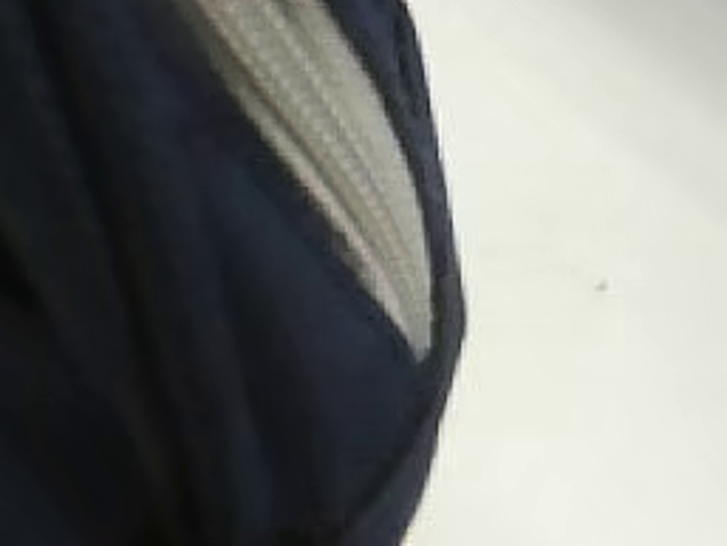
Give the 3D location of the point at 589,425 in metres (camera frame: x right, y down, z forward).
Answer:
(0.047, 0.032, 0.296)

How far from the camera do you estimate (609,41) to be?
368 millimetres

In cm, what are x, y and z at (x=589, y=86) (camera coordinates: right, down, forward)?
(5.5, -4.6, 35.5)

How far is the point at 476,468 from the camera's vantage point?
0.28 meters

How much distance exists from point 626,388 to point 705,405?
0.02 metres

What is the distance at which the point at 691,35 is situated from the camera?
15.05 inches

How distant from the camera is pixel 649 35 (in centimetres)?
37.5

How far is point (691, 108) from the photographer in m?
0.37

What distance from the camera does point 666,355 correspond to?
31.6 centimetres

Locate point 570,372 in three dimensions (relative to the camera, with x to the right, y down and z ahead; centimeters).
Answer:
(4.4, 2.1, 30.2)

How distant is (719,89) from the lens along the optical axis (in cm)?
37.4

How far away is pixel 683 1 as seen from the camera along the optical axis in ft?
1.28

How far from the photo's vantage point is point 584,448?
11.53 inches
